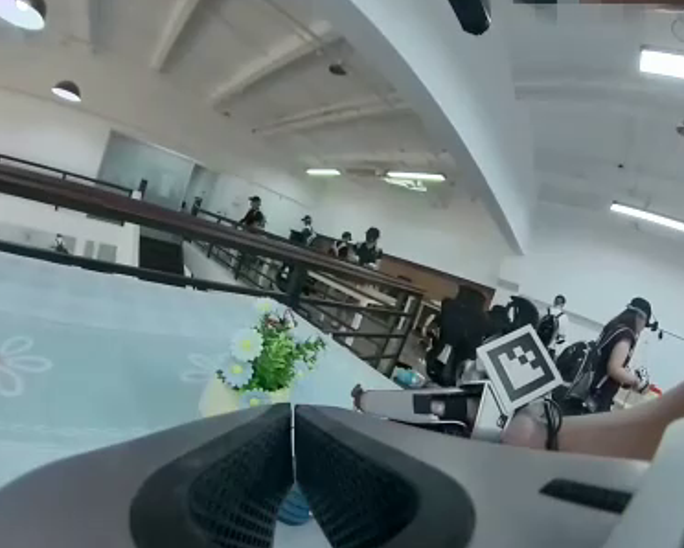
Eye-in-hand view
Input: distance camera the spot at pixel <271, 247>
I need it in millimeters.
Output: about 1166 mm
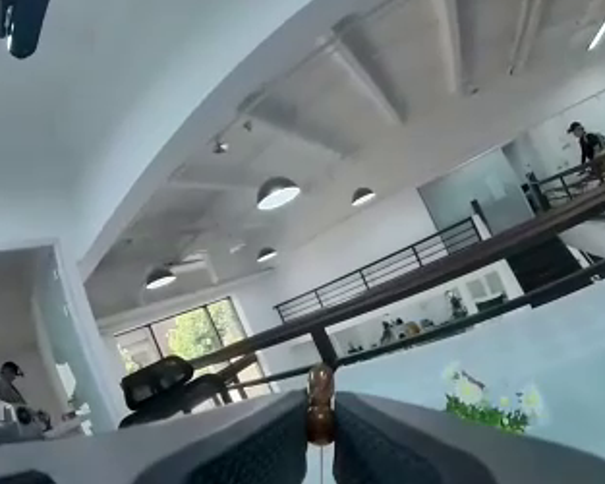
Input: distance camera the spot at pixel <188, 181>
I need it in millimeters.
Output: about 4470 mm
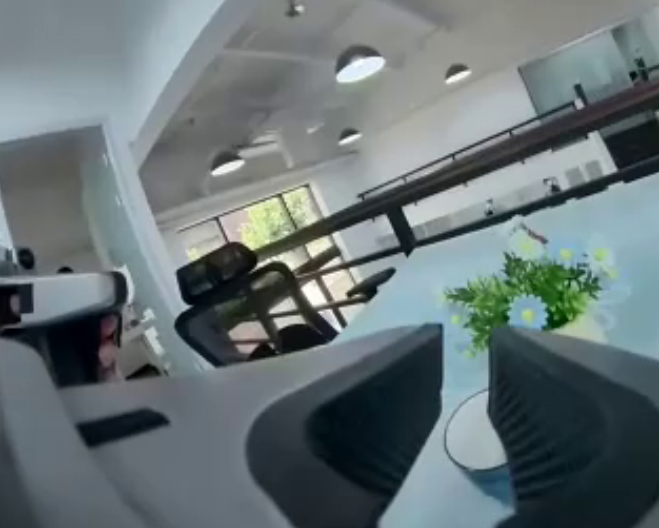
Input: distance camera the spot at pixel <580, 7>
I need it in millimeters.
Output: about 3308 mm
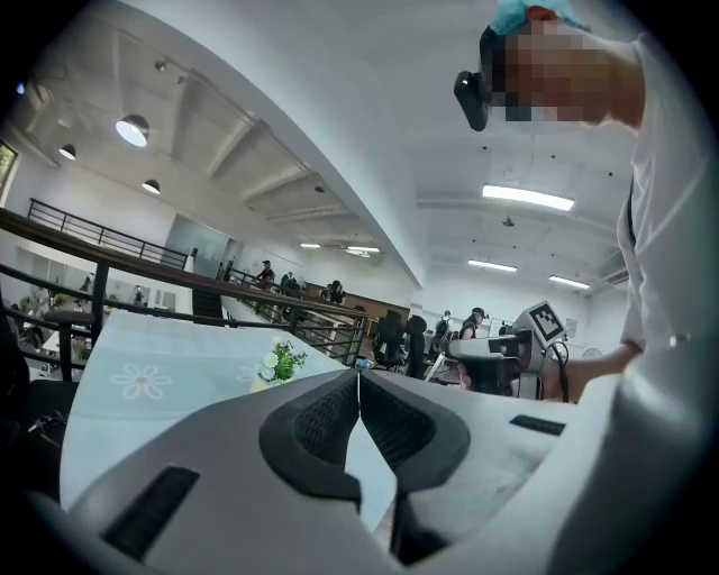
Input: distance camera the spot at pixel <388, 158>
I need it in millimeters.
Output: about 2076 mm
